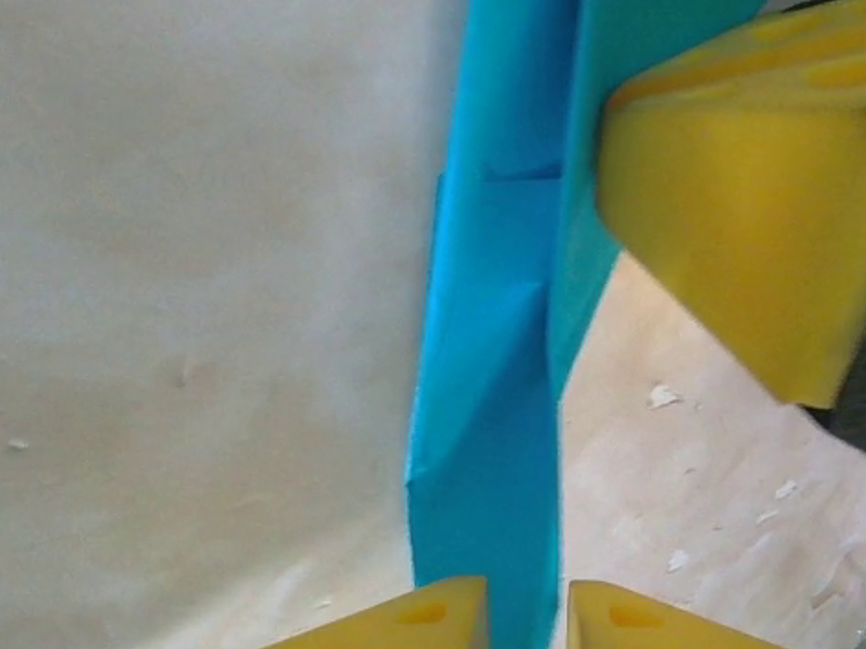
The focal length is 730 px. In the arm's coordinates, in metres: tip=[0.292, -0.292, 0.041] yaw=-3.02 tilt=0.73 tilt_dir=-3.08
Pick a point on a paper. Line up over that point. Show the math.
Paper: pixel (498, 363)
Going straight down, the gripper lands at: (459, 550)
Error right in the picture ~ 0.013 m
Error up in the picture ~ 0.024 m
Picture right, in the arm's axes = (cos(yaw), sin(yaw)) = (cos(-3.02), sin(-3.02)) = (-0.993, -0.121)
Picture up, in the arm's axes = (-sin(yaw), cos(yaw)) = (0.121, -0.993)
Move = error right * picture right + error up * picture up = 0.013 * (-0.993, -0.121) + 0.024 * (0.121, -0.993) = (-0.010, -0.025) m
Target = tip + move = (0.292, -0.292) + (-0.010, -0.025) = (0.282, -0.317) m
Length of the move = sqrt((-0.010)**2 + (-0.025)**2) = 0.027 m
Lined up before the move (within 0.02 m)? 0.027 >= 0.02, so no
